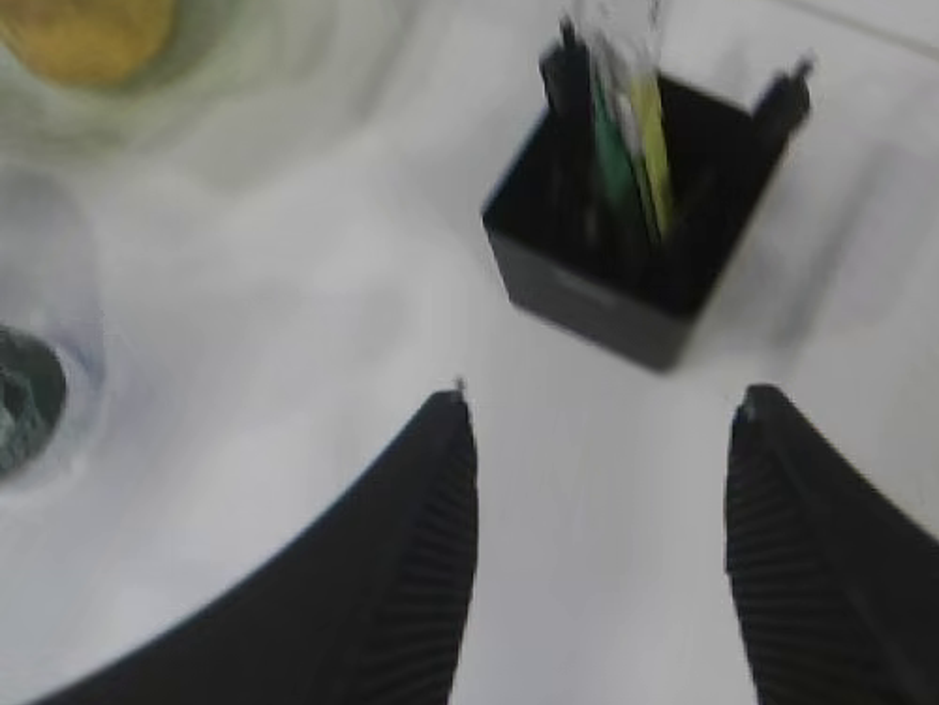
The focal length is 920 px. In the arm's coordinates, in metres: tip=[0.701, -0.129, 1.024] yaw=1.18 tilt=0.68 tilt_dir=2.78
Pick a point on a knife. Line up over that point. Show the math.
Knife: at (630, 153)
Where the gripper would land: (597, 445)
Offset right in the image ≈ 0.011 m
Offset up in the image ≈ 0.093 m
Image right, in the arm's axes = (cos(yaw), sin(yaw)) = (cos(1.18), sin(1.18)) = (0.381, 0.925)
Image up, in the arm's axes = (-sin(yaw), cos(yaw)) = (-0.925, 0.381)
Move = offset right × image right + offset up × image up = 0.011 × (0.381, 0.925) + 0.093 × (-0.925, 0.381) = (-0.082, 0.046) m
Goal = tip + move = (0.701, -0.129) + (-0.082, 0.046) = (0.619, -0.083) m
Distance to move = √((-0.082)² + 0.046²) = 0.094 m
Lined up already (within 0.02 m)? 0.094 ≥ 0.02, so no
